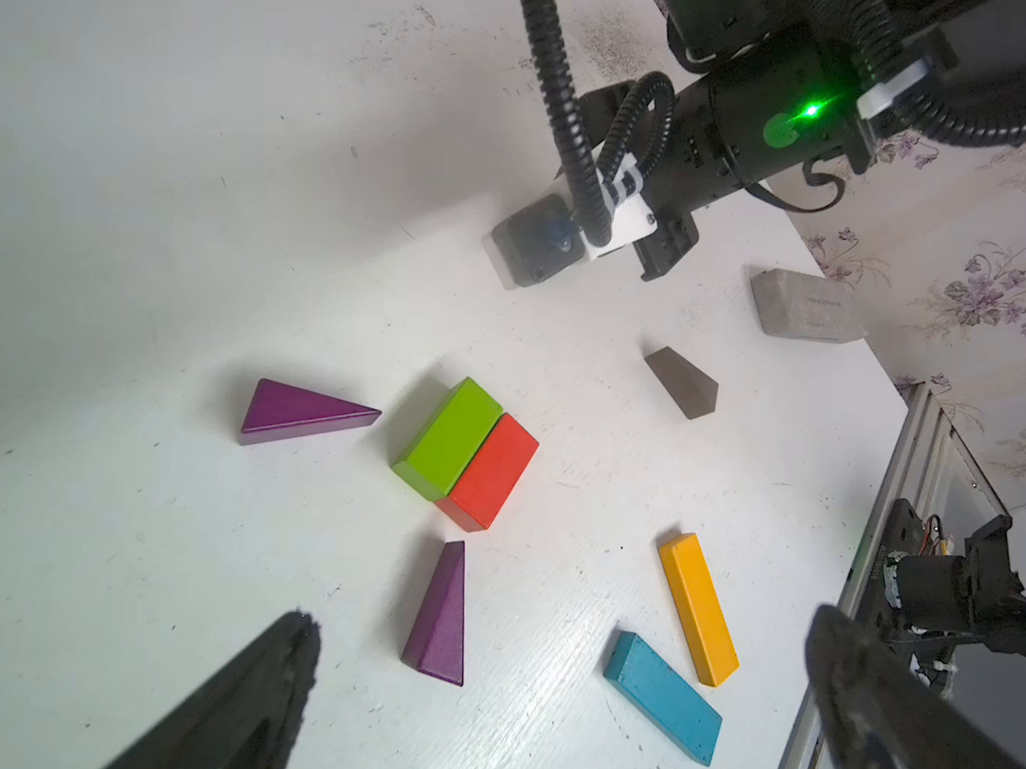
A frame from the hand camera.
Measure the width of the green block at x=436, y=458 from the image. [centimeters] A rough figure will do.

3 cm

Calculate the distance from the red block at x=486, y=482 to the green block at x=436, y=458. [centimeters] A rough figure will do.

3 cm

